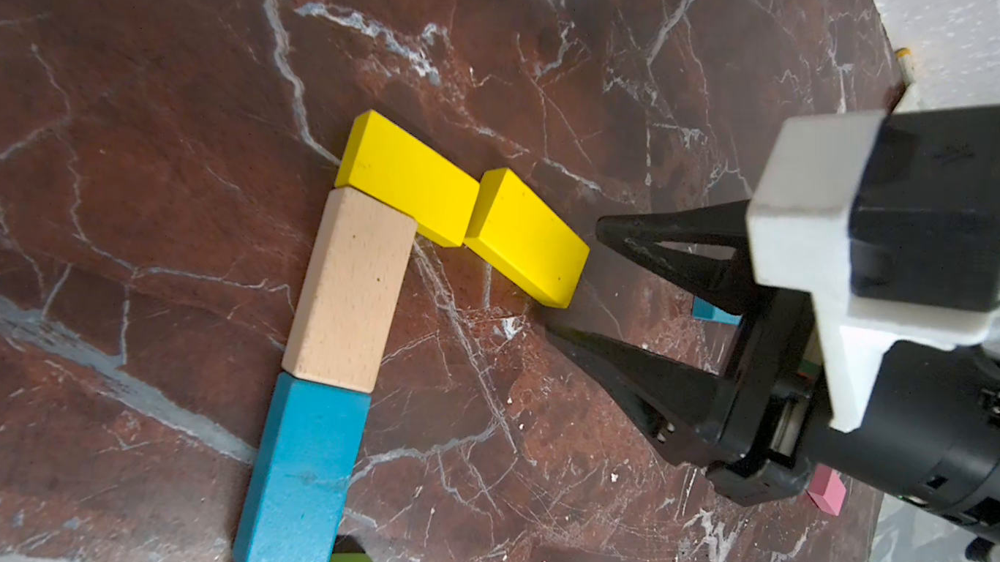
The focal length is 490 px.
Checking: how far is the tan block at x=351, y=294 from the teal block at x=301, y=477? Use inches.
~2.3 in
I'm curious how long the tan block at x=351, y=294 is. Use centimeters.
~5.9 cm
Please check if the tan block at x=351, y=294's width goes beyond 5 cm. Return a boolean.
false
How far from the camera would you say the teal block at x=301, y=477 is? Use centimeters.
~16.0 cm
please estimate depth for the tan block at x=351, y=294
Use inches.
~6.4 in
